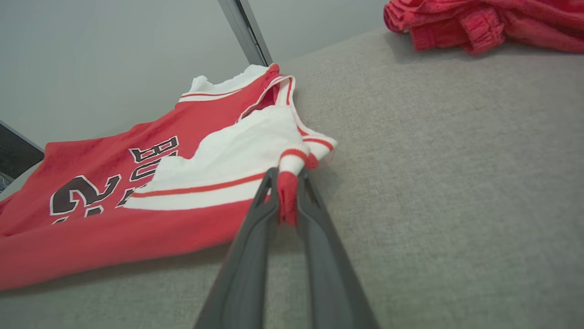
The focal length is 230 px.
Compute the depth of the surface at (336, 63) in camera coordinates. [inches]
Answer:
10.6 in
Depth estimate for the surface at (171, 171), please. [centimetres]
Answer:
18.3 cm
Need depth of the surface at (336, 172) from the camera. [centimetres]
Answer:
15.7 cm
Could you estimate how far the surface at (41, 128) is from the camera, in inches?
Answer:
31.7 in
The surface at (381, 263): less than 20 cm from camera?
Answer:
yep
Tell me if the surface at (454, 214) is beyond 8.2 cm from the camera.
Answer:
yep
